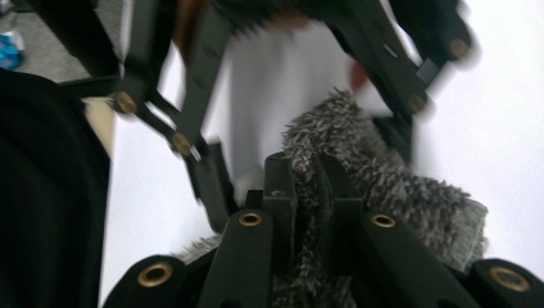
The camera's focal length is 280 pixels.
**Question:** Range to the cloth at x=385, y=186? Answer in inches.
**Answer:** 3.1 inches.

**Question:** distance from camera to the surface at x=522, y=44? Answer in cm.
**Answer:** 17.3 centimeters.

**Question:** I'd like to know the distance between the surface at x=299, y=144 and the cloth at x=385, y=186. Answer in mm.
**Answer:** 28 millimeters.

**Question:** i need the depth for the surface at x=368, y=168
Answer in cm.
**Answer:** 8.4 centimeters.

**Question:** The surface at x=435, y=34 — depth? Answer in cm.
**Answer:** 9.6 centimeters.

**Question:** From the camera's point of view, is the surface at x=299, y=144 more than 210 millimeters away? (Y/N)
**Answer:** N.

